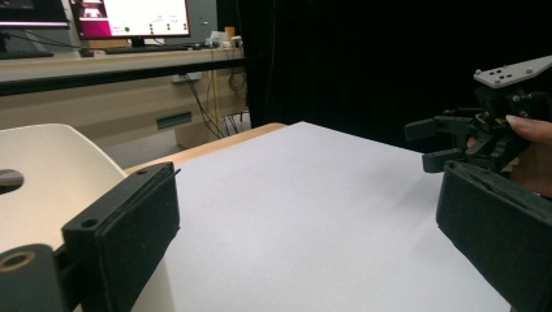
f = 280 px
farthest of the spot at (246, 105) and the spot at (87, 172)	the spot at (246, 105)
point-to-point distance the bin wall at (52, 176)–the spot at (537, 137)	51.1 cm
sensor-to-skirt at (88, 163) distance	no skirt in this image
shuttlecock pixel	no shuttlecock in this image
